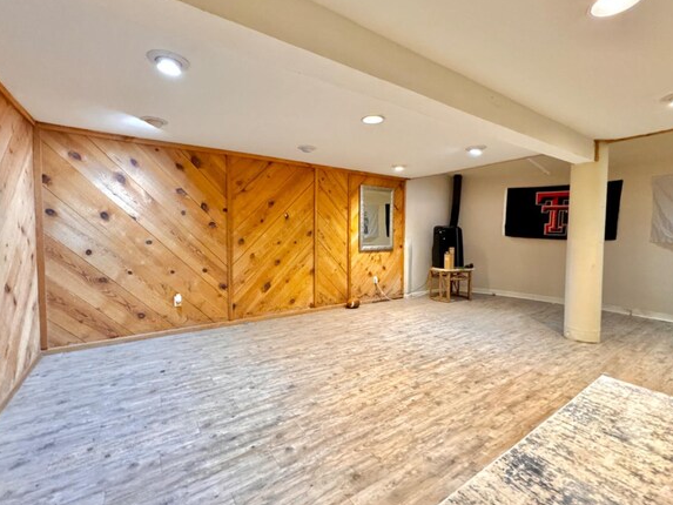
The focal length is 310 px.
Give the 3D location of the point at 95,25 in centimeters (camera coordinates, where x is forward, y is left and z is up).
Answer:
(141, 111, 105)

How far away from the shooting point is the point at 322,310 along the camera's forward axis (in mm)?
4649

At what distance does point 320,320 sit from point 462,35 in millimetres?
3406

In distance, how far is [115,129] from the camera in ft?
9.57

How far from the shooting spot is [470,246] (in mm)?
6416

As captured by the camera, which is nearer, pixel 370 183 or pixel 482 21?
pixel 482 21

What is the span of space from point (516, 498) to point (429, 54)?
1900 millimetres

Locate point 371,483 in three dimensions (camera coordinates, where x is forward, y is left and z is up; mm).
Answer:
(1467, -161, -1059)

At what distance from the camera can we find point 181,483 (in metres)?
1.46

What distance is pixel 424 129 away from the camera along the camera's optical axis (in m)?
2.88

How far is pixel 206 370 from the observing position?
262 cm

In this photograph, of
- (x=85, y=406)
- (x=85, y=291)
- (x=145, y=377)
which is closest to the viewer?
(x=85, y=406)

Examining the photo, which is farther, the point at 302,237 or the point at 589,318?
the point at 302,237

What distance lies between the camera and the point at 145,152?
10.6 ft

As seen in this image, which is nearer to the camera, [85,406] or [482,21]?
[482,21]

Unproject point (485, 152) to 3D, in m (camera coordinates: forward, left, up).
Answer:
(3.63, -1.72, 1.17)

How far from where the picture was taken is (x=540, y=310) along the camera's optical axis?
4.77 m

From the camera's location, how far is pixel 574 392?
2281 millimetres

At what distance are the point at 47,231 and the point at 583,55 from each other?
423 cm

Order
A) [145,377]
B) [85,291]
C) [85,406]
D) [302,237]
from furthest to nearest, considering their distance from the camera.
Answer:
1. [302,237]
2. [85,291]
3. [145,377]
4. [85,406]

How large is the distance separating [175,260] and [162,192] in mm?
756

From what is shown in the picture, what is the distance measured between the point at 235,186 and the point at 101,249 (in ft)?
5.02

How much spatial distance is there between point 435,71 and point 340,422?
2137mm
